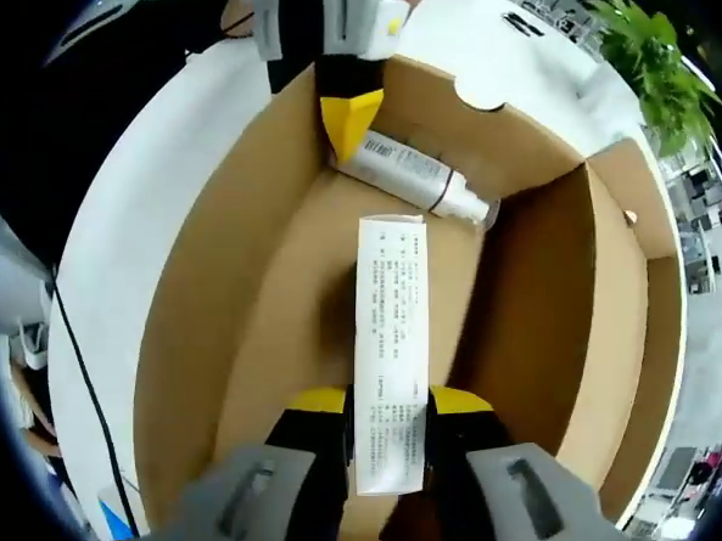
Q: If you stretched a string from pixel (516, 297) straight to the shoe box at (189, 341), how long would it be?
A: 17.8 centimeters
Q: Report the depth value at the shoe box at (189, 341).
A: 8.9 centimeters
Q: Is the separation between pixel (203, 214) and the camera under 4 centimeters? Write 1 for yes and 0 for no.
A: 0
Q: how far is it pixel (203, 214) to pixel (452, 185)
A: 14.2 centimeters
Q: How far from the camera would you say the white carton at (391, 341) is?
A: 9.1 centimeters
